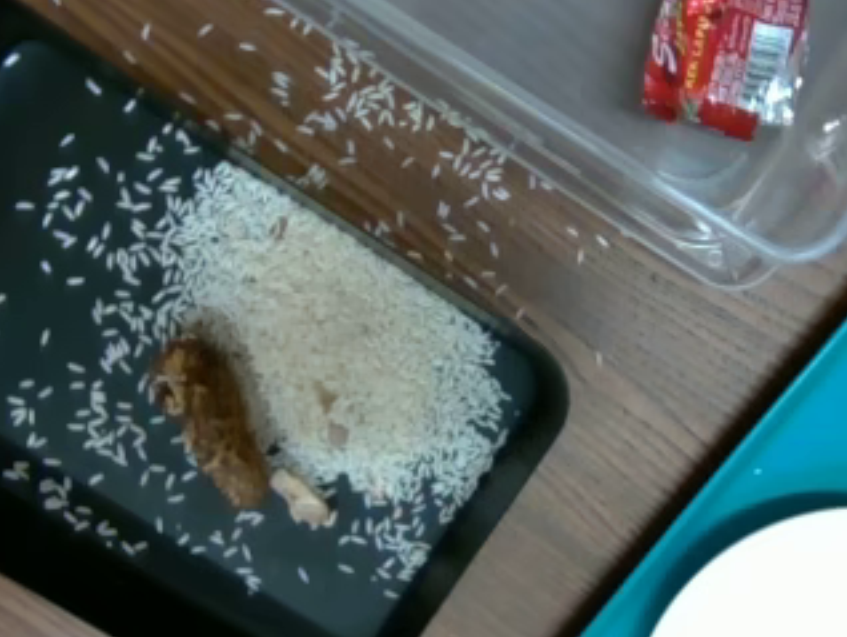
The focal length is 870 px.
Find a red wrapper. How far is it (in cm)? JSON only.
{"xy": [731, 22], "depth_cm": 32.1}
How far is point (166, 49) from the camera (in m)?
0.34
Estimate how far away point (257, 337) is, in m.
0.35
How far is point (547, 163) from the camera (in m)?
0.35
